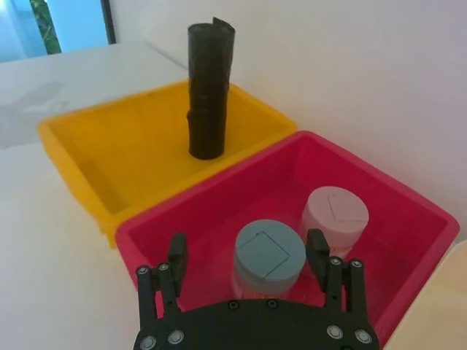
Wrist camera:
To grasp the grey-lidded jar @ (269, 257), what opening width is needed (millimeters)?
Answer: approximately 47 mm
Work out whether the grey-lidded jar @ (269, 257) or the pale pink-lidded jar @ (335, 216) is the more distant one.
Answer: the pale pink-lidded jar
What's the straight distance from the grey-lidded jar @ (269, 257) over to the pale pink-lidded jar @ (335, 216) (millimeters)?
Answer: approximately 69 mm
